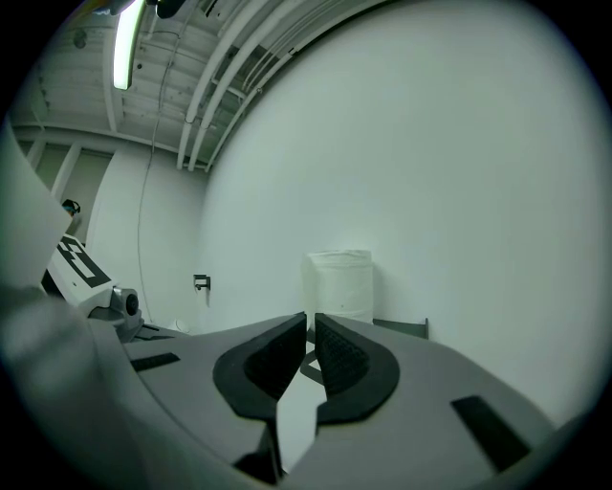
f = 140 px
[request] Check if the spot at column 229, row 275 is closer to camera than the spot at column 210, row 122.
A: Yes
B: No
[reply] A
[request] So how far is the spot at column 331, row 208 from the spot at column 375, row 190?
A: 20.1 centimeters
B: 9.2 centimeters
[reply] B
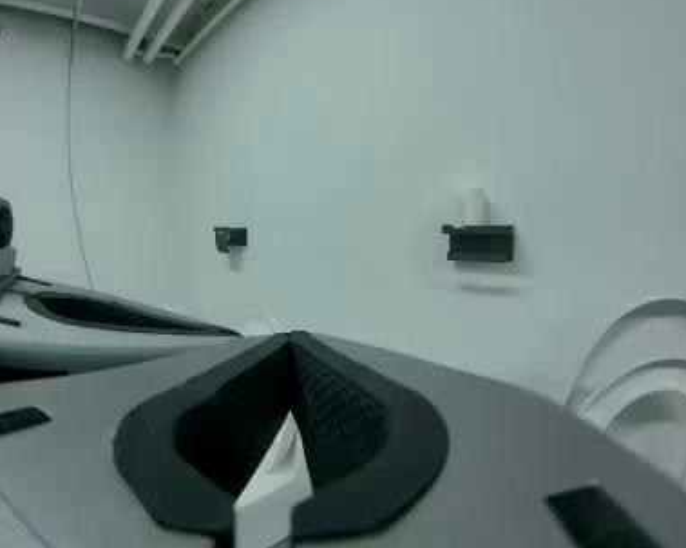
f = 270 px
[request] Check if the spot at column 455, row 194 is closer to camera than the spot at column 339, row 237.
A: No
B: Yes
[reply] B
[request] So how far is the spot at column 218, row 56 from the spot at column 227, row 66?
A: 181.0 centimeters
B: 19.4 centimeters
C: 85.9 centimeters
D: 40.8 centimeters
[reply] B
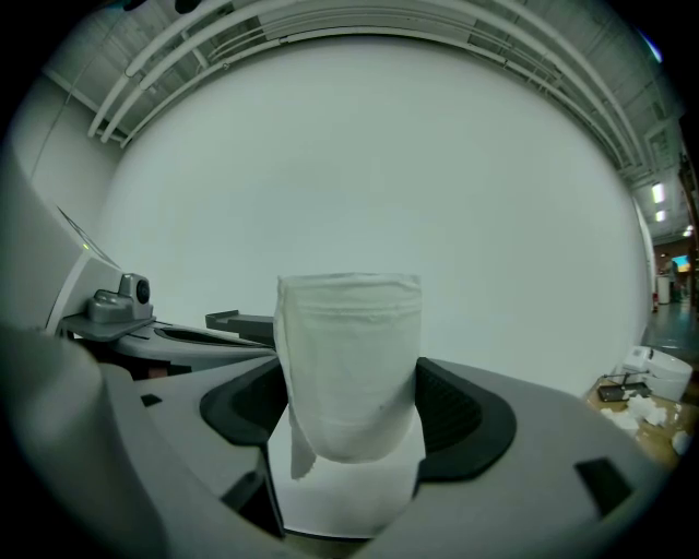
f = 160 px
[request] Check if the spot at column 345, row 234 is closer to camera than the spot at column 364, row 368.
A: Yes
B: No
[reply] B
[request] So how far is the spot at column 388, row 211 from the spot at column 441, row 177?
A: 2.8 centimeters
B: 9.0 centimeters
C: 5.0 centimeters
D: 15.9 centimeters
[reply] D
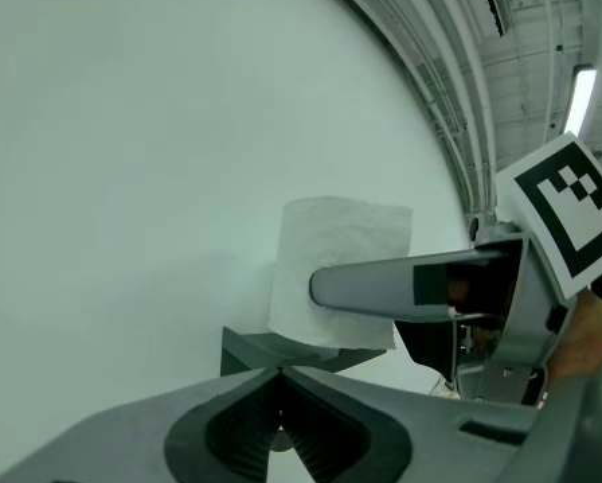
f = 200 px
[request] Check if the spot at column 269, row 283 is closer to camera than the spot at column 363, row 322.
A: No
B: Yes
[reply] A
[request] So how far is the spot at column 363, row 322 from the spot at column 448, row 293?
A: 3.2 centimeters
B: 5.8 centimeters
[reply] B
